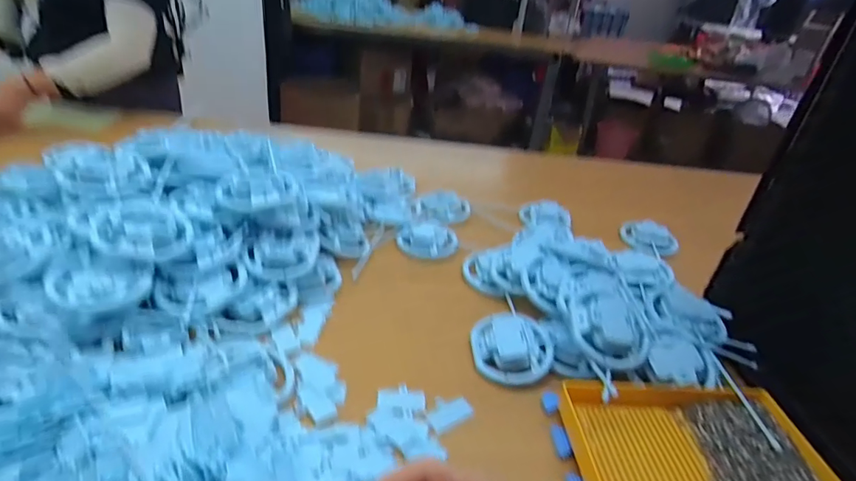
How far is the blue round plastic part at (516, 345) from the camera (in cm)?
58.9
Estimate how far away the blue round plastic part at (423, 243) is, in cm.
79.5
